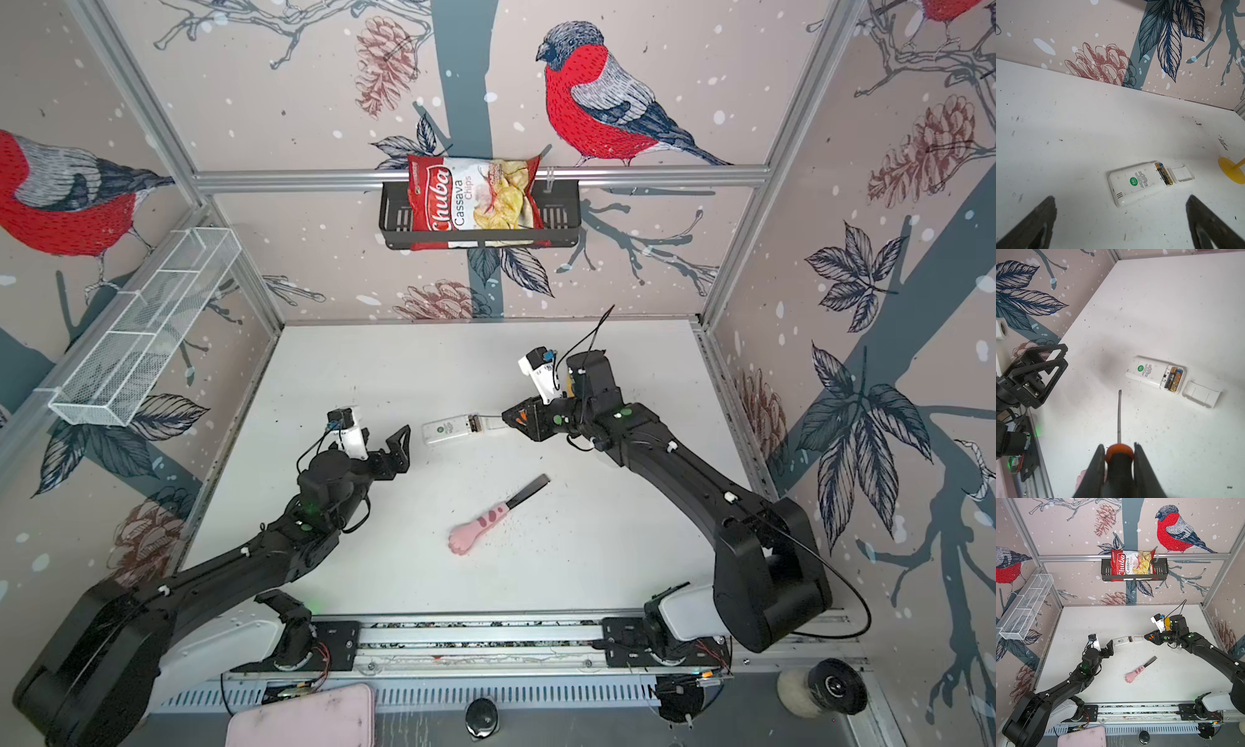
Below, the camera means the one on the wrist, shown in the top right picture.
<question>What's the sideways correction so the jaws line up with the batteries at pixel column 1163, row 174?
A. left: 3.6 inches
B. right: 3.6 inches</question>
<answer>B</answer>
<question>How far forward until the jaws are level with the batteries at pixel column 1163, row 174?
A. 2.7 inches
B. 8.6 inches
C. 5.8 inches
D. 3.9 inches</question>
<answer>C</answer>
